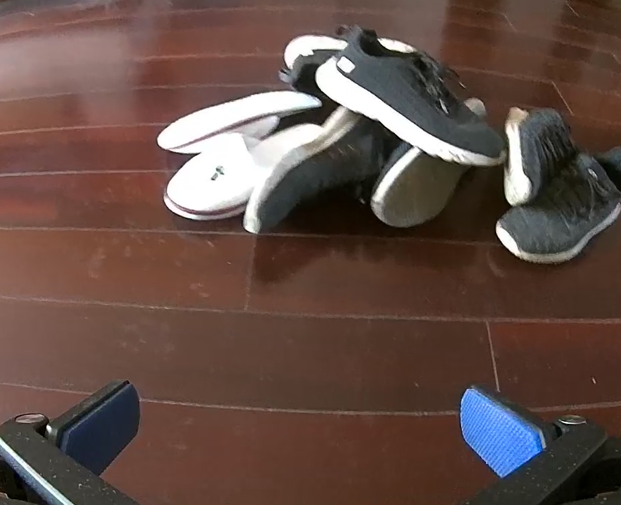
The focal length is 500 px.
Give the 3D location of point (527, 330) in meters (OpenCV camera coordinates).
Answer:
(0.265, 0.093, 0.567)

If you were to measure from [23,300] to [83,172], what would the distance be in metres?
0.240

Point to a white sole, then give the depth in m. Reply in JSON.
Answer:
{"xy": [401, 125], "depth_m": 0.602}

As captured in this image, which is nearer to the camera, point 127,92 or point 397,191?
point 397,191

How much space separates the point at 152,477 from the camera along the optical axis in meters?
0.451

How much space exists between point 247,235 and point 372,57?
28.1 cm

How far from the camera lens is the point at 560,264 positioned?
0.632m

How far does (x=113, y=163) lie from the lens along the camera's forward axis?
737 mm

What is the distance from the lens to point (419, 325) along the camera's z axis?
57.1cm

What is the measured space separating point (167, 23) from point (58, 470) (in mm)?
1165

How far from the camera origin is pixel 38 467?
73mm

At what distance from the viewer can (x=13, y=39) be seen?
3.445ft

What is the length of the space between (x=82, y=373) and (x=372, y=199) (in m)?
0.405

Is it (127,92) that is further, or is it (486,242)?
(127,92)

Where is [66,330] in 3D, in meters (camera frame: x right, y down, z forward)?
(-0.295, 0.092, 0.552)

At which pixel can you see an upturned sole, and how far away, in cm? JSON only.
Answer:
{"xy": [416, 186], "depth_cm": 62.6}

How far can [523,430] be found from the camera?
10.3 centimetres

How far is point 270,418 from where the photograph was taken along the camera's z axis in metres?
0.497

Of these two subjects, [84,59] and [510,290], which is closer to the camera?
[510,290]
